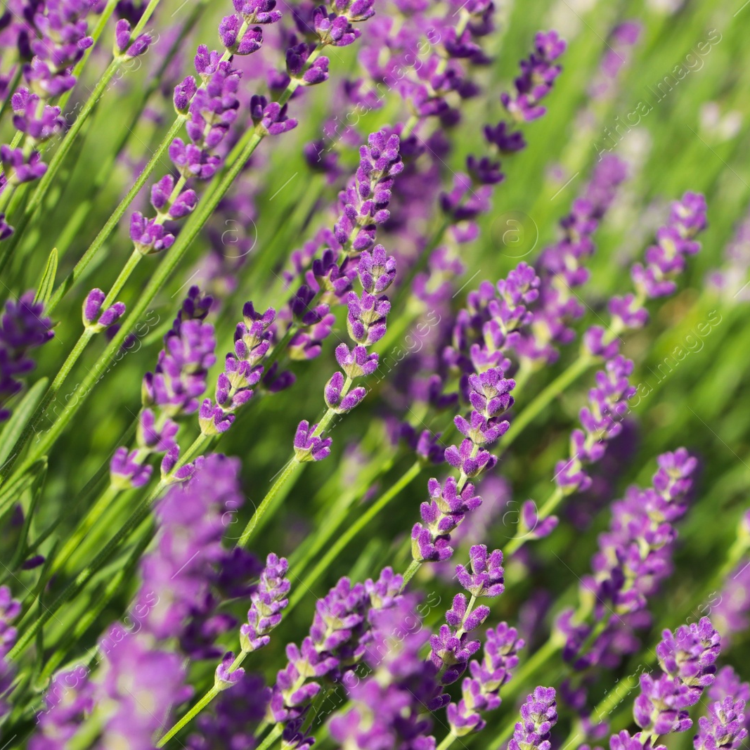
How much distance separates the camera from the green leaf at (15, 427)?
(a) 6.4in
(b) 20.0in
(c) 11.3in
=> c
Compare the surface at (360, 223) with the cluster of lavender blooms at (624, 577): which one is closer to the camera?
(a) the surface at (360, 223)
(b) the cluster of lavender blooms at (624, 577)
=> a
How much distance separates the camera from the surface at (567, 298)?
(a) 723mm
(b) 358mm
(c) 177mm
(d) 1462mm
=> b
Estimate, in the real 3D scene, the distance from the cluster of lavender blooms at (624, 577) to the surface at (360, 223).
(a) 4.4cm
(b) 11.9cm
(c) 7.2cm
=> b
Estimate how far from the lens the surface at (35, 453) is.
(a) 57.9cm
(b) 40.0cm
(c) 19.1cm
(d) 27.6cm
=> d
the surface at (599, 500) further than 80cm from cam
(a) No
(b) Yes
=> a
